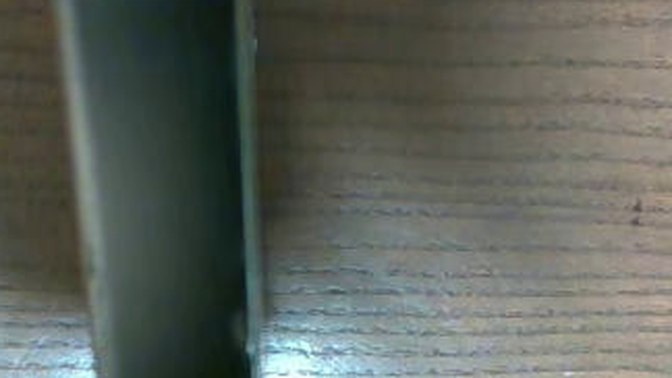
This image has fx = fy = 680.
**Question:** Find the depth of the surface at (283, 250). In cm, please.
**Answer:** 11.5

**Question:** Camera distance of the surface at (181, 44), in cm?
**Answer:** 5.1

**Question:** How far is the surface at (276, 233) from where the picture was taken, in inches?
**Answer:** 4.5

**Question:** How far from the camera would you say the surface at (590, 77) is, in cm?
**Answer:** 12.0

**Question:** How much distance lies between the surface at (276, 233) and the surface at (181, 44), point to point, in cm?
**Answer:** 6.6

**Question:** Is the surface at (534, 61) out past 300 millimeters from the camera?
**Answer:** no

